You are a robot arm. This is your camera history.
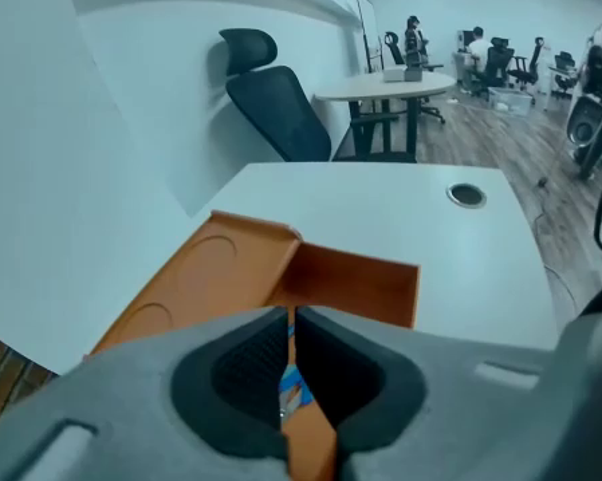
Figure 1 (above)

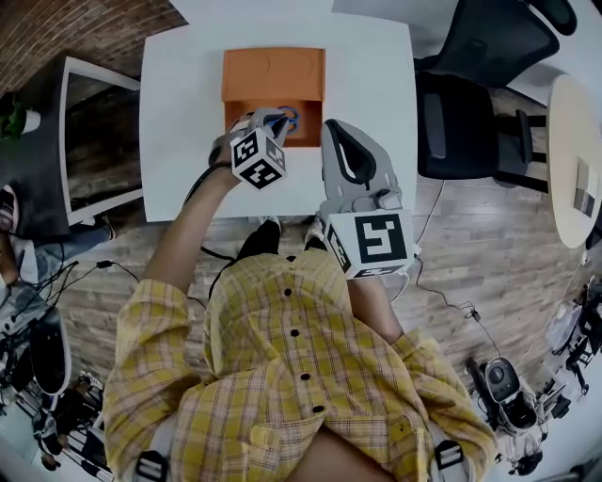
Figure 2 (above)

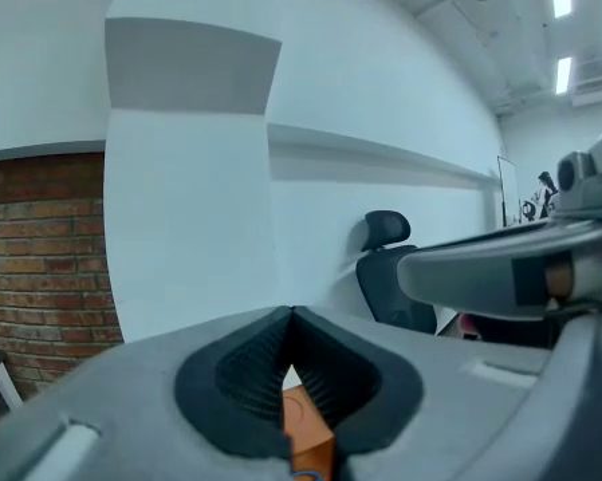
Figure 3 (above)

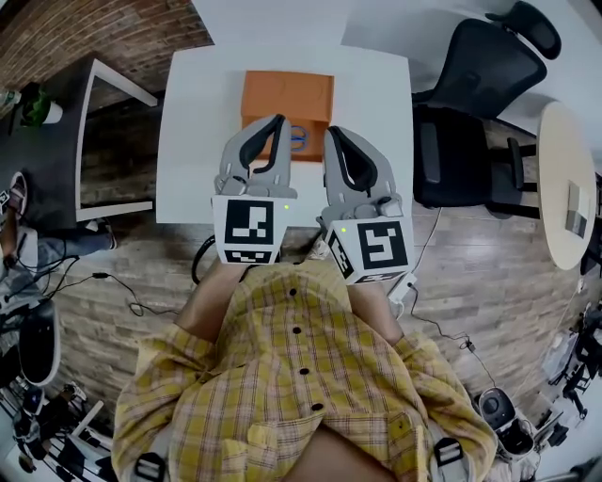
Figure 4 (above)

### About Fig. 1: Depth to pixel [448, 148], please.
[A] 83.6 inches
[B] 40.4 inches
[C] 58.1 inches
[C]

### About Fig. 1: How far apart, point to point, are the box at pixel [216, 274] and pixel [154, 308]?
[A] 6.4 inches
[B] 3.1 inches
[B]

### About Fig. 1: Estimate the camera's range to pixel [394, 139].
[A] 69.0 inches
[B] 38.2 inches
[A]

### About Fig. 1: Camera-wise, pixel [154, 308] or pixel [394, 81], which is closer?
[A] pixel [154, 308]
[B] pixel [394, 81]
[A]

